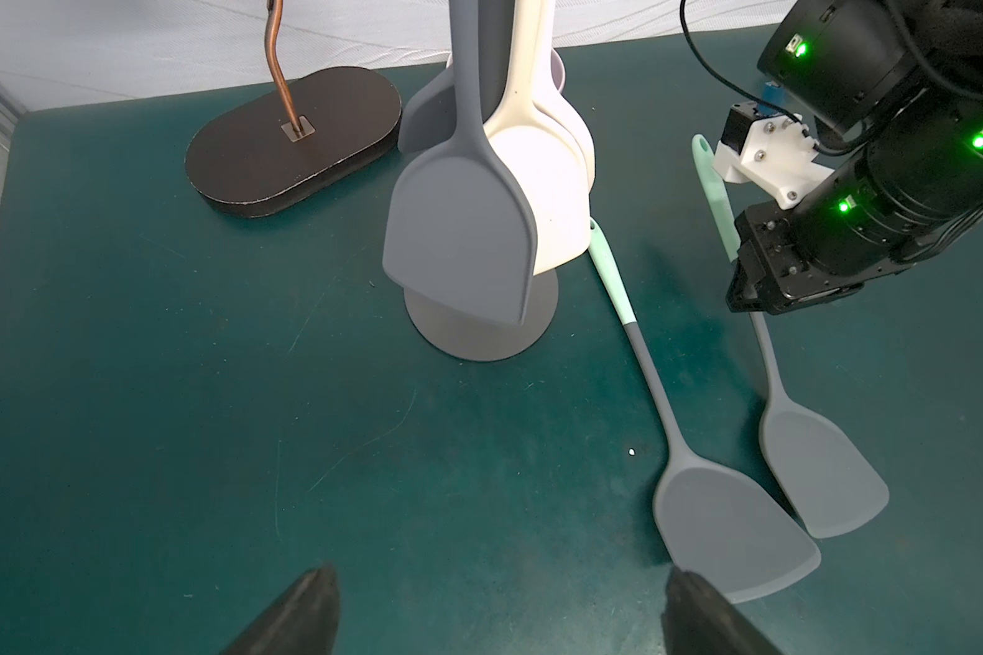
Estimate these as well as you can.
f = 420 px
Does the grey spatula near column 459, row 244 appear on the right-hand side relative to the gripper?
no
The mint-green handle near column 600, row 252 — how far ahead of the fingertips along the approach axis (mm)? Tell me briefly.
Approximately 327 mm.
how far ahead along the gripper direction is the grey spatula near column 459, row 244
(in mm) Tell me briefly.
The grey spatula near column 459, row 244 is 177 mm ahead.
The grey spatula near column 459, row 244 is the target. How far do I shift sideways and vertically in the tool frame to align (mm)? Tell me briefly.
Go 23 mm left and 36 mm up.
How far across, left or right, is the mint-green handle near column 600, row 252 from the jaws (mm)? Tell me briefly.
For the mint-green handle near column 600, row 252: 93 mm right.
